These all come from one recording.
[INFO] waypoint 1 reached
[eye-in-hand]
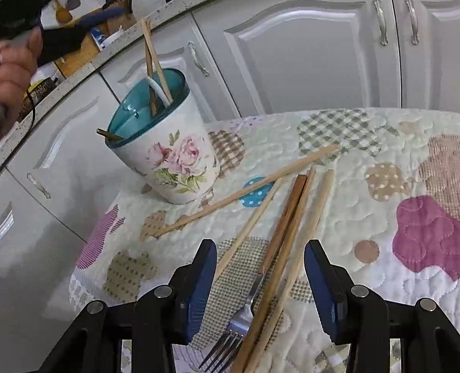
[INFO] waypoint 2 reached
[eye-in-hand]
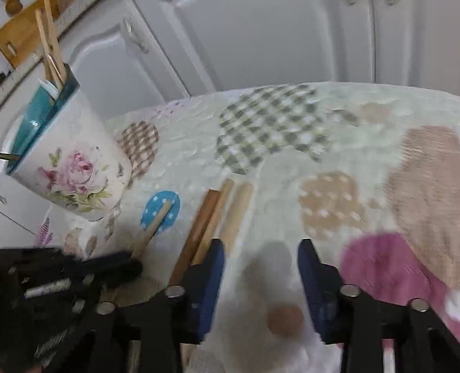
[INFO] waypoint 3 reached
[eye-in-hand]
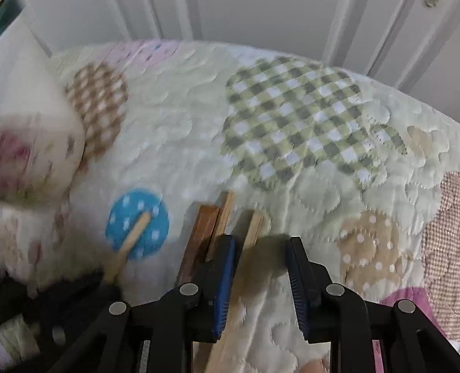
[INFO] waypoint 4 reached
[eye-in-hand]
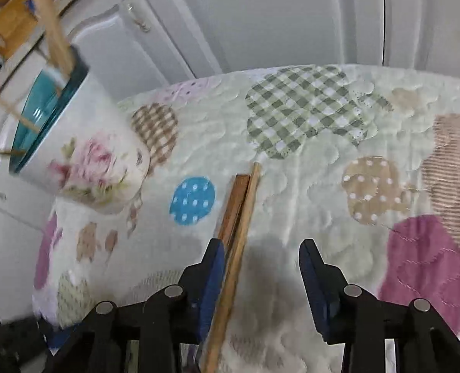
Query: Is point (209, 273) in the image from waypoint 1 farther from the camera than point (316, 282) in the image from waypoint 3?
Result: Yes.
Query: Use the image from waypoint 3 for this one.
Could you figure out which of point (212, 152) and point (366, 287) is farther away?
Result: Point (212, 152).
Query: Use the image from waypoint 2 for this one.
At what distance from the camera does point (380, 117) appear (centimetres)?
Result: Approximately 16.1cm.
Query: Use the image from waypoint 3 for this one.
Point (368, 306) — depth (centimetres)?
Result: Approximately 6.5cm.
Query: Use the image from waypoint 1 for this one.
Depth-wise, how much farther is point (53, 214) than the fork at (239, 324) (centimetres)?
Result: Approximately 42.9cm.
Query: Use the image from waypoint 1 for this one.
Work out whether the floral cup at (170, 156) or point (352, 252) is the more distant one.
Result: The floral cup at (170, 156).
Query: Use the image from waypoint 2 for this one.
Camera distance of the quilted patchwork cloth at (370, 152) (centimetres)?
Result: Approximately 15.0cm.
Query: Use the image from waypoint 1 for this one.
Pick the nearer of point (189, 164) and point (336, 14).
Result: Point (189, 164).
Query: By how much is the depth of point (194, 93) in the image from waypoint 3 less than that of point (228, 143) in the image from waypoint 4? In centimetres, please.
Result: 4.8cm.
